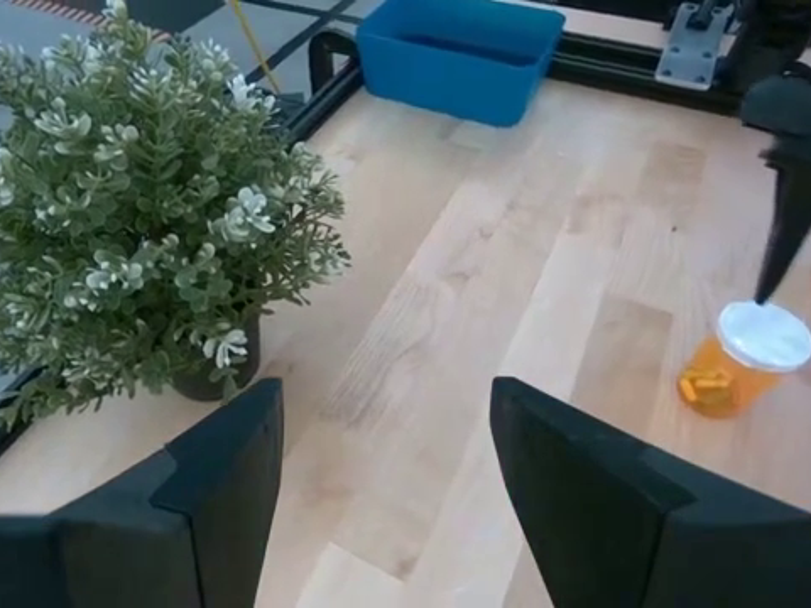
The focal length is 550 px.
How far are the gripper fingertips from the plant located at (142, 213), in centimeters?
~14.9 cm.
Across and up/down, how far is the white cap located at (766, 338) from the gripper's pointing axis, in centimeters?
21.9 cm right / 5.9 cm down.
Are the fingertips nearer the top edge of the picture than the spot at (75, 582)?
Yes.
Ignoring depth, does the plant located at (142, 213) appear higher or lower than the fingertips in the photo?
Higher.
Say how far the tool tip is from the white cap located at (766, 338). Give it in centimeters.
~28.6 cm.
